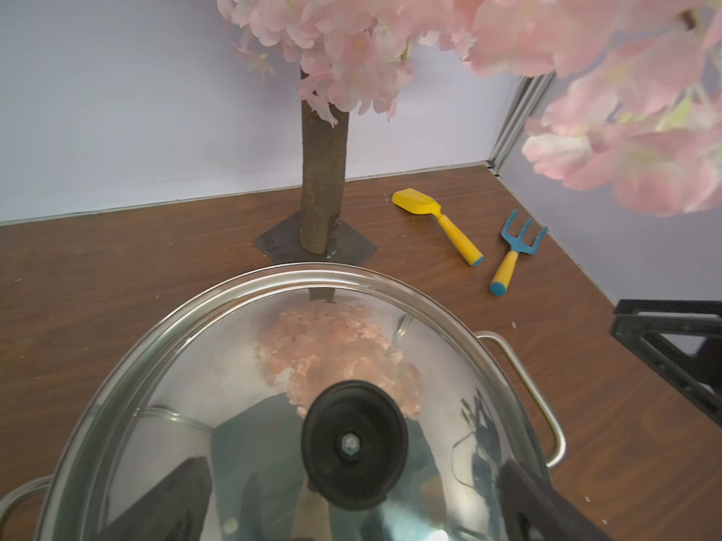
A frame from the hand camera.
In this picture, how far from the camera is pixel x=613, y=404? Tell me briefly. I'd estimate 431 millimeters.
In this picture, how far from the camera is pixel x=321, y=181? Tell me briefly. I'd estimate 373 millimeters.
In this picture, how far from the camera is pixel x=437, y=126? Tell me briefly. I'd estimate 638 millimeters.
